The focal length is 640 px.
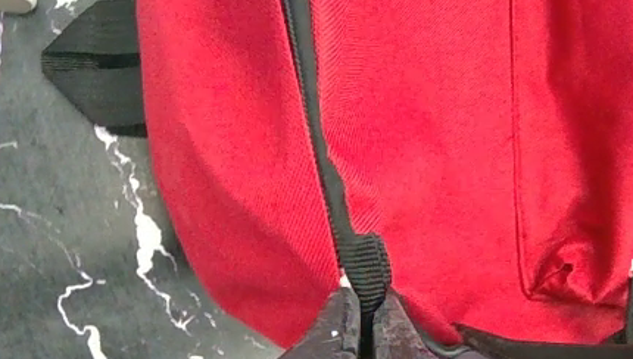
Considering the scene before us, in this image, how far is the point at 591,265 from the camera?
29.2 cm

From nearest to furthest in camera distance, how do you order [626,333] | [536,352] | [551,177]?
[536,352] < [626,333] < [551,177]

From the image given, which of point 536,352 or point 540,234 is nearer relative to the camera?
point 536,352

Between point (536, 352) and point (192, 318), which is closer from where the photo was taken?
point (536, 352)

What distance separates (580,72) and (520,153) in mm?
50

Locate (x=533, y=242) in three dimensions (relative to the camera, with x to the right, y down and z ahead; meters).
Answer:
(0.105, 0.030, 0.298)

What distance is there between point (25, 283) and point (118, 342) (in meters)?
0.048

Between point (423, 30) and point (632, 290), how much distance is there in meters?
0.154

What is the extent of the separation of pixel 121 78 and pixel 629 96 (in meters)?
0.234

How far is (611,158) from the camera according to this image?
291mm

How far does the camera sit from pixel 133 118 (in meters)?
0.301

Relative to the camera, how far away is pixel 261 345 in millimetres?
310

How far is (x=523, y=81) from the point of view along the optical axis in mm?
309

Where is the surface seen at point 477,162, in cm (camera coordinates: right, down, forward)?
(7.6, -0.8, 29.7)

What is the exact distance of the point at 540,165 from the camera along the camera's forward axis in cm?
30.5

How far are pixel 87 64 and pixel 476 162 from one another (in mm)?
182

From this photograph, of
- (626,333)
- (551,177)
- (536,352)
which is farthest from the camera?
(551,177)

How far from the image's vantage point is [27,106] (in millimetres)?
298

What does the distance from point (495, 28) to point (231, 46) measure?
17.2 cm

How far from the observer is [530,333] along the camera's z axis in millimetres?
287

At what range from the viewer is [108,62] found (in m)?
0.298

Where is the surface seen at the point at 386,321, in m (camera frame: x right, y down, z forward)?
(0.013, 0.027, 0.118)

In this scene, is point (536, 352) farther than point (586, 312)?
No
